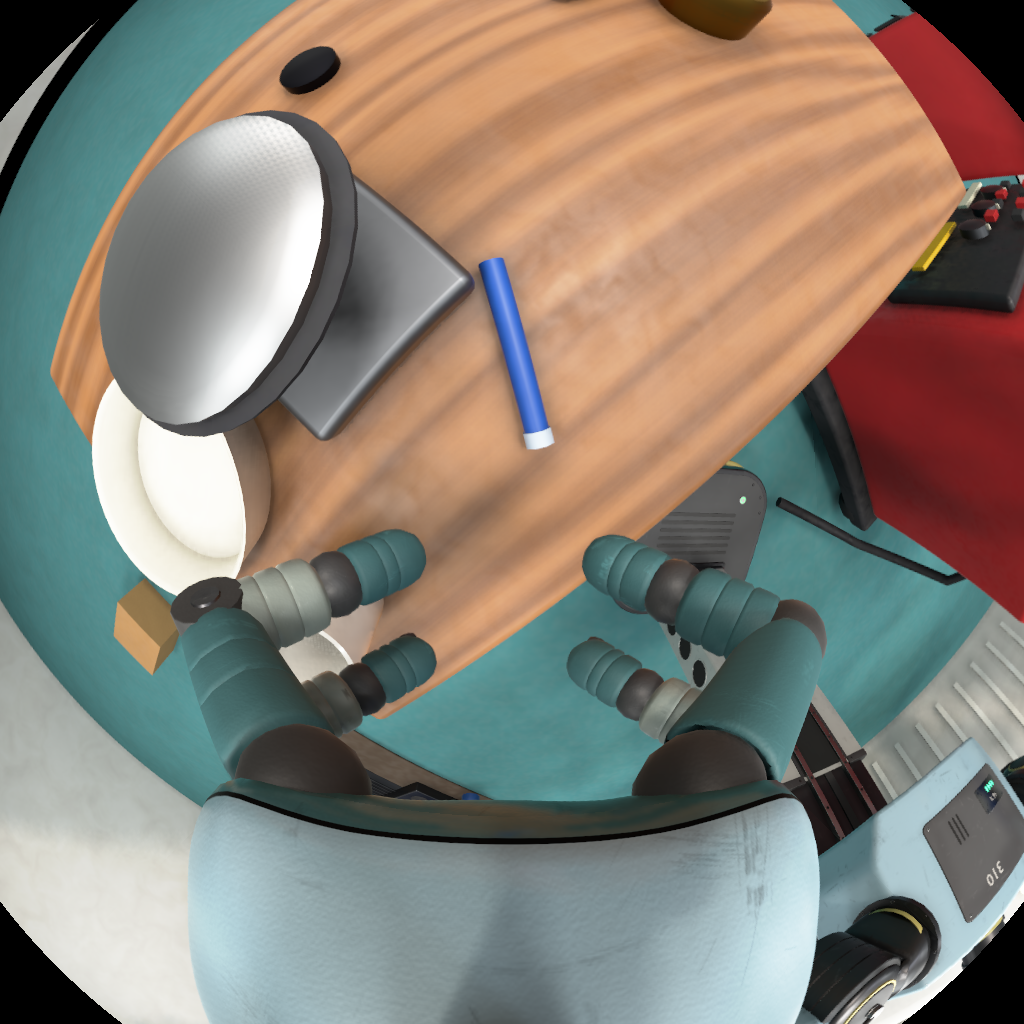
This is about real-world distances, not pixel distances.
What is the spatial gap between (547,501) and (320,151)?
0.784 ft

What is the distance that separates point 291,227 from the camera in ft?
0.26

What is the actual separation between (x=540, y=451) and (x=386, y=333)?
0.12 m

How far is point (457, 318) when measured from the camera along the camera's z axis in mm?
220

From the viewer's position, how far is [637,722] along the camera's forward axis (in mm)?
1594

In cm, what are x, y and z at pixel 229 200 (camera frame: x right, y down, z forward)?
(-9.0, -9.9, 7.1)

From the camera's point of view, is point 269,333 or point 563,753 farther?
point 563,753

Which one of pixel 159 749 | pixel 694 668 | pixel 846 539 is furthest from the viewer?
pixel 159 749

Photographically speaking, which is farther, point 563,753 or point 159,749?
point 159,749

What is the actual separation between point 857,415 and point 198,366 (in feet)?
4.30

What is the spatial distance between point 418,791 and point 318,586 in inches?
90.61

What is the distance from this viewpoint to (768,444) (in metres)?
1.08

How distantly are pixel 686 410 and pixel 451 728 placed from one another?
174.7cm

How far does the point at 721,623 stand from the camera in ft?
0.23

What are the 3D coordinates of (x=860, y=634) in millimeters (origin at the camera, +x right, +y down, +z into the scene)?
(1976, 695, 1490)

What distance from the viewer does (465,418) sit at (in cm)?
24.6

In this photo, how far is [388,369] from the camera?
0.21 metres

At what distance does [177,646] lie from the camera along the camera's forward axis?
56.25 inches

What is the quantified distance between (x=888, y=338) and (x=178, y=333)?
41.42 inches

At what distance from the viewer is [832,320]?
211 millimetres

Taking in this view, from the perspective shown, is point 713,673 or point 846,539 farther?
point 846,539

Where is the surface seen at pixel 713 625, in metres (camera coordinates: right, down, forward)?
(0.042, 0.024, 0.072)

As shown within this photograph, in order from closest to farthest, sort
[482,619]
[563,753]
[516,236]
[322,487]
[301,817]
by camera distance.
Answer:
[301,817]
[516,236]
[322,487]
[482,619]
[563,753]
